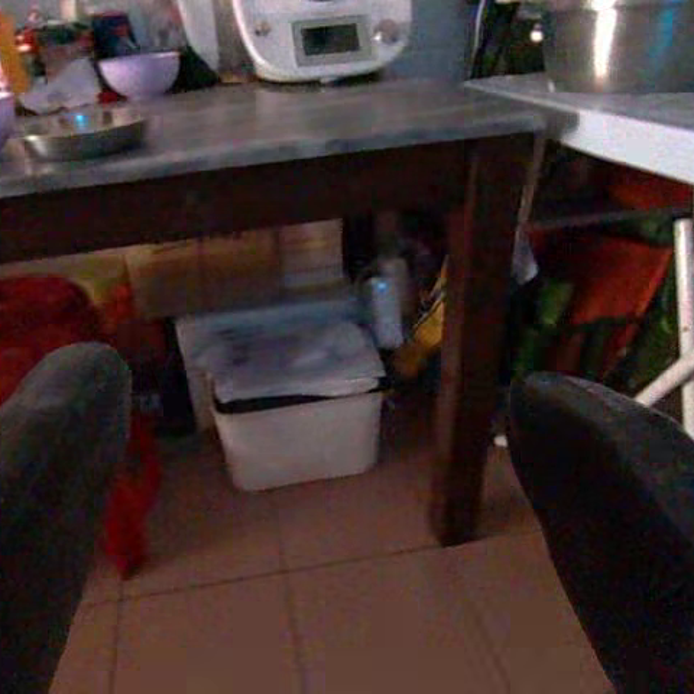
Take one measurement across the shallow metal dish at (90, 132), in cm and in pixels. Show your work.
Actual size ≈ 12.6 cm
Edges: (25, 142), (144, 125)
Size in the image = sqrt((144 - 25)^2 + (142 - 125)^2) = 120 px
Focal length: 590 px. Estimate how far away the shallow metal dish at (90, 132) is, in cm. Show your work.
Depth = focal length * actual size / size in the image = 590 * 12.6 / 120 = 62.0 cm
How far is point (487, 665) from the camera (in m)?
0.860
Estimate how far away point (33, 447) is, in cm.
6.9
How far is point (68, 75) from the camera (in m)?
1.017
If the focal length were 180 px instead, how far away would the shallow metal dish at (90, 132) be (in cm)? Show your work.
Depth = focal length * actual size / size in the image = 180 * 12.6 / 120 = 18.9 cm
